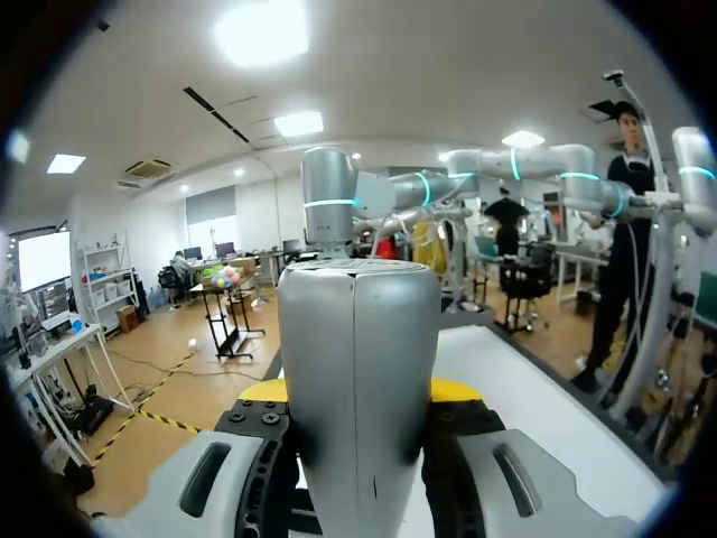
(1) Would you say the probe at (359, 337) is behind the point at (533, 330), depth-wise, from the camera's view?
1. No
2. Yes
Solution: 1. No
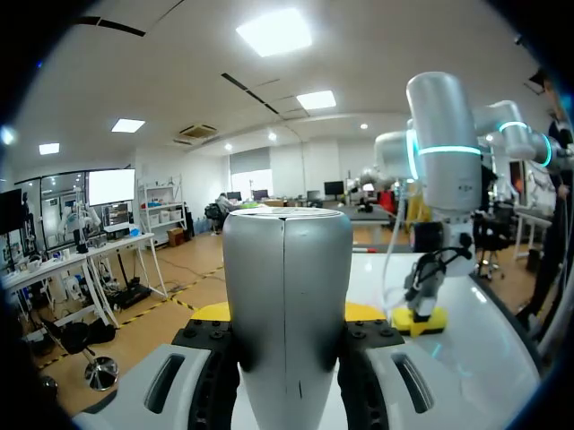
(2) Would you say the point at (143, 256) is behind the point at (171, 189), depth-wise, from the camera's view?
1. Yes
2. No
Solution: 2. No
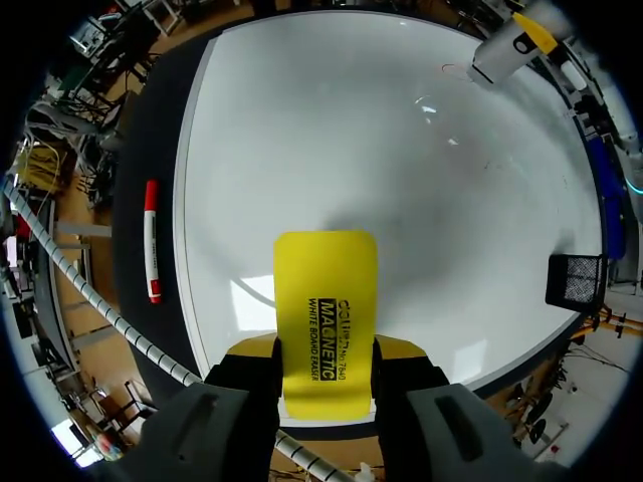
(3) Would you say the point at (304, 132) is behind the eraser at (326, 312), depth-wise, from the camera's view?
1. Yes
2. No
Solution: 1. Yes
